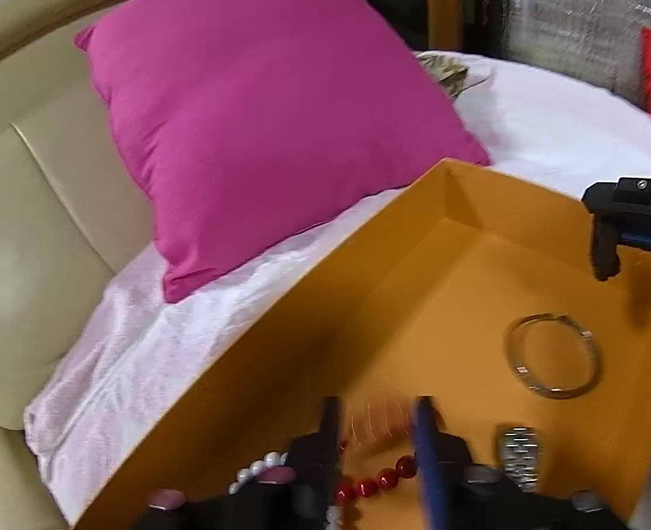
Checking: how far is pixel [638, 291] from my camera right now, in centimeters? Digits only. 19.8
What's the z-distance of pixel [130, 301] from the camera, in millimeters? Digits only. 301
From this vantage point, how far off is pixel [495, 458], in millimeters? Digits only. 154
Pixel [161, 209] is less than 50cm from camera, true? yes
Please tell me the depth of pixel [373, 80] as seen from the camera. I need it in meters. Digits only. 0.336
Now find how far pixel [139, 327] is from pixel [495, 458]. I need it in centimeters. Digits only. 29.4
